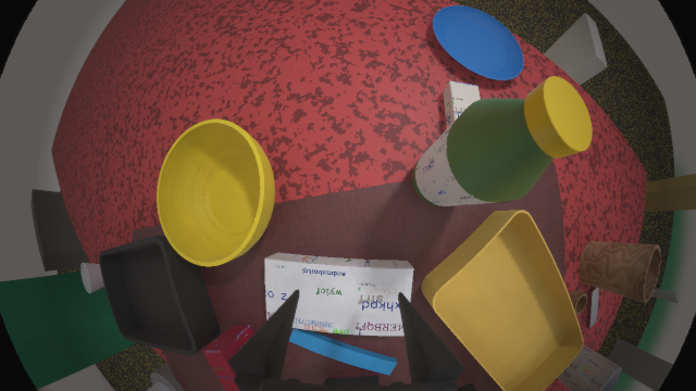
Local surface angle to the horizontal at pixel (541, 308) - 0 degrees
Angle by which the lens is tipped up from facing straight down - 6 degrees
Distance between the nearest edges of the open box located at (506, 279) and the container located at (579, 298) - 0.6in
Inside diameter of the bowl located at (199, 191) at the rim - 5.0in
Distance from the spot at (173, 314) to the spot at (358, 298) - 11.0in
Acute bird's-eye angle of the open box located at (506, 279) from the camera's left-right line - 50 degrees
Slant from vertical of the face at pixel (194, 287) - 0 degrees
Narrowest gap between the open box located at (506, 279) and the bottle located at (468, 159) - 1.6in
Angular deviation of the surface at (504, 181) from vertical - 26 degrees
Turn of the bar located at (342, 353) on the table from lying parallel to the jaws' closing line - 19 degrees
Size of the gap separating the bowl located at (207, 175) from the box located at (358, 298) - 0.6in
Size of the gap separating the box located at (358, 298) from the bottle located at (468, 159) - 2.4in
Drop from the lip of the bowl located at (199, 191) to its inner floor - 2.4in
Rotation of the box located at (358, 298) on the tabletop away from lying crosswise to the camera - 2 degrees
